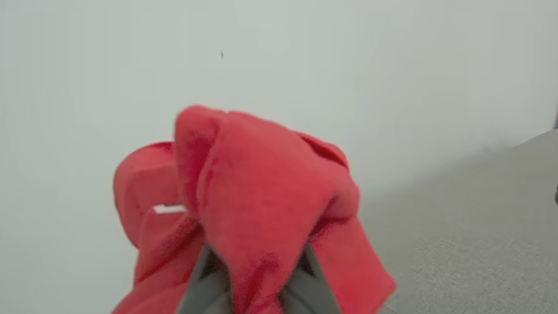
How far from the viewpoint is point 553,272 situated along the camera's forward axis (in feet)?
1.742

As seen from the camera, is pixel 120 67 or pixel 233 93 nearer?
pixel 120 67

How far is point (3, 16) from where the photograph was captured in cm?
41.2

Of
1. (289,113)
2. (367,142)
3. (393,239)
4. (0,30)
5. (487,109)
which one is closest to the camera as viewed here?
(0,30)

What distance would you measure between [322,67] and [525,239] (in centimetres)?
40.2

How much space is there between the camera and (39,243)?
1.596 ft

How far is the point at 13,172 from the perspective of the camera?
45.1 centimetres

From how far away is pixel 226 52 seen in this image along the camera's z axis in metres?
0.605

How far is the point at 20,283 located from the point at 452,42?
3.134 ft

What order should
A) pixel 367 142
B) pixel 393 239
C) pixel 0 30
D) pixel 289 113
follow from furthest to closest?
1. pixel 367 142
2. pixel 289 113
3. pixel 393 239
4. pixel 0 30

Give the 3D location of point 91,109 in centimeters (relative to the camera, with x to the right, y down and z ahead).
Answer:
(-22.3, -5.6, 49.4)

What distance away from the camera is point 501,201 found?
71.6 cm

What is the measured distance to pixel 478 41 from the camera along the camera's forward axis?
1070 mm

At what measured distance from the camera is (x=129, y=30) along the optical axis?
0.504m

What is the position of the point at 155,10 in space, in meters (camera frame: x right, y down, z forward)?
(-0.151, -0.179, 0.521)

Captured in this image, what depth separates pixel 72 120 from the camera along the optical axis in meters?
0.483

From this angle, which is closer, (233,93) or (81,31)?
(81,31)

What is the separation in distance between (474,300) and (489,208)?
231mm

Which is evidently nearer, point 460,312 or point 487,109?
point 460,312

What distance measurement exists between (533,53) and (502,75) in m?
0.188

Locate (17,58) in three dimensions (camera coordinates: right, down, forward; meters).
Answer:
(-0.275, -0.104, 0.429)

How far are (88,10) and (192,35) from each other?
0.137 meters

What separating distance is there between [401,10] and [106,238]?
66.8 centimetres
